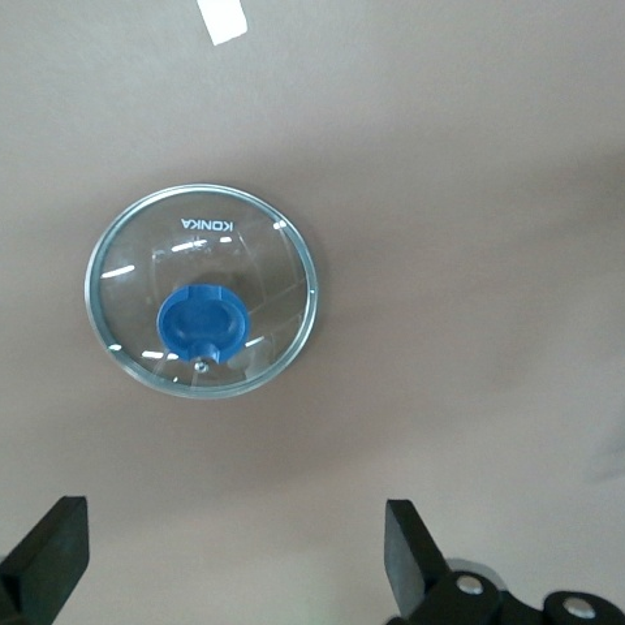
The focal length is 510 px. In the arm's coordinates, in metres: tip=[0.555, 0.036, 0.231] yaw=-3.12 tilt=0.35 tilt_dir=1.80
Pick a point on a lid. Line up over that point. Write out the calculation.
Lid: pixel (202, 292)
Going straight down, the gripper lands at: (232, 293)
Offset right in the image ≈ -0.020 m
Offset up in the image ≈ 0.003 m
Image right, in the arm's axes = (cos(yaw), sin(yaw)) = (cos(-3.12), sin(-3.12)) = (-1.000, -0.022)
Image up, in the arm's axes = (-sin(yaw), cos(yaw)) = (0.022, -1.000)
Move = offset right * image right + offset up * image up = -0.020 * (-1.000, -0.022) + 0.003 * (0.022, -1.000) = (0.020, -0.003) m
Goal = tip + move = (0.555, 0.036) + (0.020, -0.003) = (0.575, 0.033) m
Distance to move = sqrt(0.020^2 + (-0.003)^2) = 0.02022 m
Already lined up (within 0.02 m)? 0.02022 >= 0.02, so no
